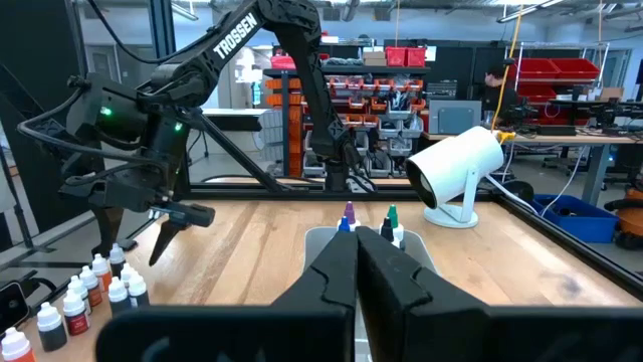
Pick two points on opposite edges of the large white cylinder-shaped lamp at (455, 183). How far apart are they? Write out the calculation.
Actual size ≈ 15.6 cm
Opposite edges: (421, 198), (501, 164)
Apparent size = √((501 - 421)² + (198 - 164)²) = 87 px
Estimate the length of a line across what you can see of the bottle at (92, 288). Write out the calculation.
Actual size ≈ 4.8 cm
Opposite edges: (84, 267), (98, 304)
Apparent size = √((98 - 84)² + (304 - 267)²) = 40 px
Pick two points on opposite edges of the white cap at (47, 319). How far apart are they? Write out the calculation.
Actual size ≈ 2.5 cm
Opposite edges: (41, 306), (52, 328)
Apparent size = √((52 - 41)² + (328 - 306)²) = 25 px
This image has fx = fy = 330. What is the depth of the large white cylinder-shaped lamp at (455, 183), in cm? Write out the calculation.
Distance from the camera = focal length · actual size / apparent size = 330 · 15.6 / 87 = 59.2 cm
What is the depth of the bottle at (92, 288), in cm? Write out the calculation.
Distance from the camera = focal length · actual size / apparent size = 330 · 4.8 / 40 = 39.6 cm
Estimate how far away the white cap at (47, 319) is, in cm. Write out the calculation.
Distance from the camera = focal length · actual size / apparent size = 330 · 2.5 / 25 = 33.0 cm
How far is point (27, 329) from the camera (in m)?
0.350
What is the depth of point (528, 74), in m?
3.449
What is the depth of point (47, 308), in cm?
31.9
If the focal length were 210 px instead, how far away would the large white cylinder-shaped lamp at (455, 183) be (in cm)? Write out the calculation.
Distance from the camera = focal length · actual size / apparent size = 210 · 15.6 / 87 = 37.7 cm
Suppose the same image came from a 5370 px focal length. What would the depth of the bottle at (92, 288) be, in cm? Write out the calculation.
Distance from the camera = focal length · actual size / apparent size = 5370 · 4.8 / 40 = 644.4 cm
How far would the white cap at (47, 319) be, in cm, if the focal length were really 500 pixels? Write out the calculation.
Distance from the camera = focal length · actual size / apparent size = 500 · 2.5 / 25 = 50.0 cm
